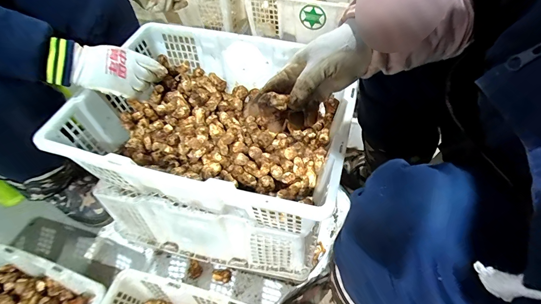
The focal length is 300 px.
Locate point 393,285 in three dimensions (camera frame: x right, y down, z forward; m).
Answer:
(0.105, 0.113, 0.250)

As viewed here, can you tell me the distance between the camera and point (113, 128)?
0.597 m

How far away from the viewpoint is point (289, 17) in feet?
2.927

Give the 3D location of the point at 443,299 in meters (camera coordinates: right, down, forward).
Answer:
(0.129, 0.110, 0.221)

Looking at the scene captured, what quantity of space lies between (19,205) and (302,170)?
2.799 feet

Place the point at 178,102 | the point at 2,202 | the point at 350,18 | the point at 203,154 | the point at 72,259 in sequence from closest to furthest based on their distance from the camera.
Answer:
the point at 350,18 < the point at 203,154 < the point at 178,102 < the point at 72,259 < the point at 2,202

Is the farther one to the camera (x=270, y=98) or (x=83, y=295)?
(x=83, y=295)

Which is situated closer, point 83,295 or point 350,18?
point 350,18

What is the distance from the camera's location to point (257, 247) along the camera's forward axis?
598mm

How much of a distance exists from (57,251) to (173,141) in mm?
477

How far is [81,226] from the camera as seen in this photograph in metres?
0.781

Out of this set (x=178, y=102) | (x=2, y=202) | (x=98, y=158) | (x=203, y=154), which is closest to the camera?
(x=98, y=158)

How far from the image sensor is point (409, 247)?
0.235m

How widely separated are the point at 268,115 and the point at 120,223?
535mm

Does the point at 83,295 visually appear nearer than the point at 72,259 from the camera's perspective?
Yes

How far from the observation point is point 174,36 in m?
0.654

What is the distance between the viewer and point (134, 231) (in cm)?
69.9

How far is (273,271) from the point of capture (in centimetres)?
65.4

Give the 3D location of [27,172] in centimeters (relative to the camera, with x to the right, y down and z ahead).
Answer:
(-49.6, 4.1, 61.0)

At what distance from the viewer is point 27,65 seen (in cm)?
46.9

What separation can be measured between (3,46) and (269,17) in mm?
671

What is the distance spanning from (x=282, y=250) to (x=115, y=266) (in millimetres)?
452

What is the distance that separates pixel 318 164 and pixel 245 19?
2.512 feet
